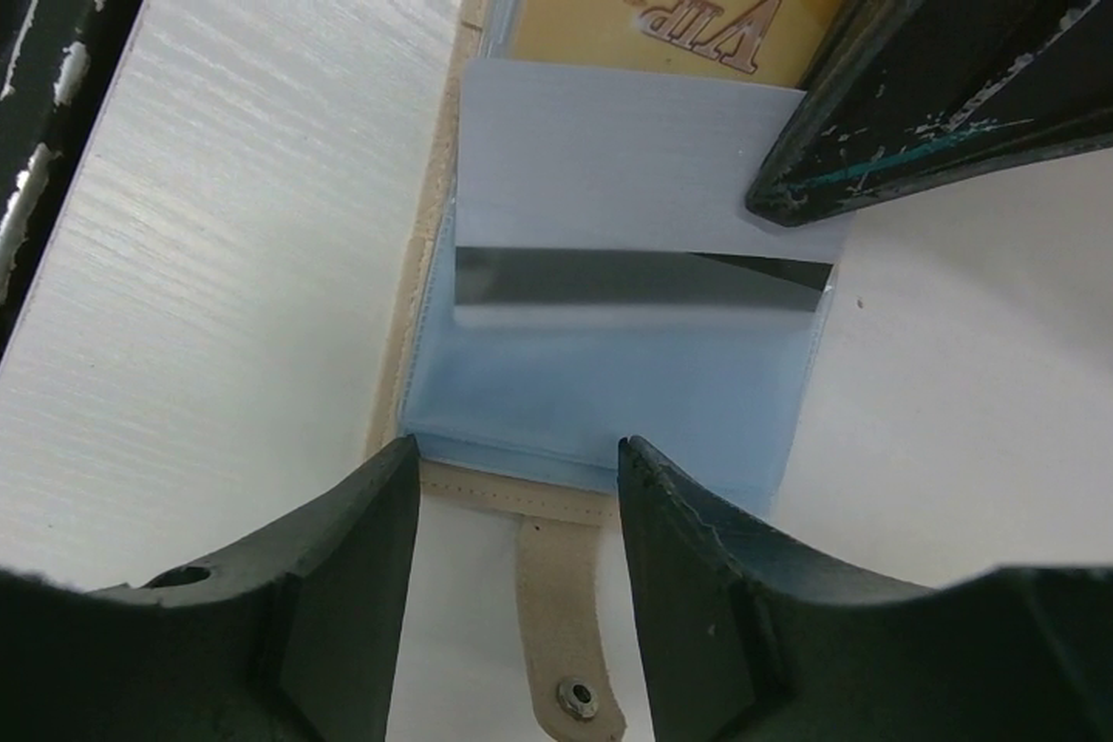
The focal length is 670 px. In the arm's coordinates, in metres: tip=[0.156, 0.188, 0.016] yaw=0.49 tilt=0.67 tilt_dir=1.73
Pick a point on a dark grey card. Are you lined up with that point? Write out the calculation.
Dark grey card: pixel (636, 280)
Going straight down, the gripper lands at: (514, 444)
Offset right in the image ≈ 0.028 m
Offset up in the image ≈ 0.036 m
Image right, in the arm's axes = (cos(yaw), sin(yaw)) = (cos(0.49), sin(0.49)) = (0.882, 0.471)
Image up, in the arm's axes = (-sin(yaw), cos(yaw)) = (-0.471, 0.882)
Move = offset right * image right + offset up * image up = 0.028 * (0.882, 0.471) + 0.036 * (-0.471, 0.882) = (0.008, 0.045) m
Goal = tip + move = (0.156, 0.188) + (0.008, 0.045) = (0.164, 0.233) m
Distance to move = sqrt(0.008^2 + 0.045^2) = 0.046 m
Lined up (within 0.02 m)? 0.046 >= 0.02, so no
